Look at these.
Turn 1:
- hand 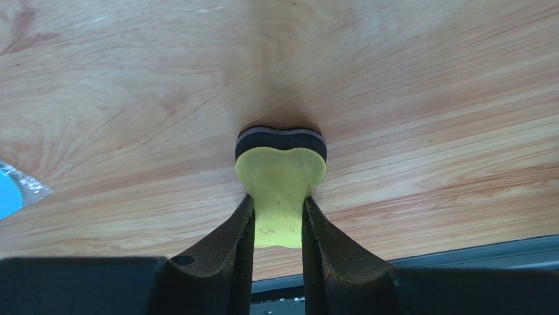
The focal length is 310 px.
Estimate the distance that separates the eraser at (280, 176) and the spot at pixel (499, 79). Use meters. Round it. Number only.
0.09
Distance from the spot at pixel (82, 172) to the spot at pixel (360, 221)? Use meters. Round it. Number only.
0.15
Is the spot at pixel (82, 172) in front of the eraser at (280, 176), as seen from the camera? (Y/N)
N
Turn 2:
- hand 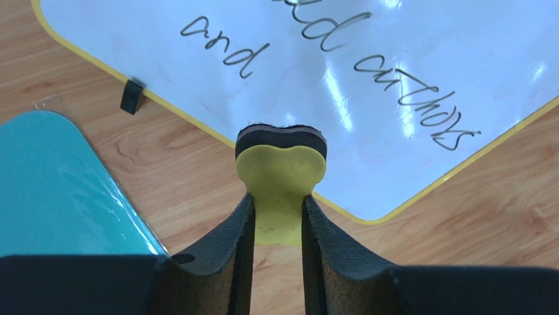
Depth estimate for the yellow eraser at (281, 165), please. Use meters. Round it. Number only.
0.13
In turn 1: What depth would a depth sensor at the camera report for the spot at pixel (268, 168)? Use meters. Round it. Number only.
0.13
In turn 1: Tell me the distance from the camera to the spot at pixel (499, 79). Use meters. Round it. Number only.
0.12
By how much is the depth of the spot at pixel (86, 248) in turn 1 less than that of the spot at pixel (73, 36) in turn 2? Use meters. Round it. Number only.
0.03
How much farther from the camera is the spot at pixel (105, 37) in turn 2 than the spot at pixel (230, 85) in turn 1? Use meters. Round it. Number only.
0.11
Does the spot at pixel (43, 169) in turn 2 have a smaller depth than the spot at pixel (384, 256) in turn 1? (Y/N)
N
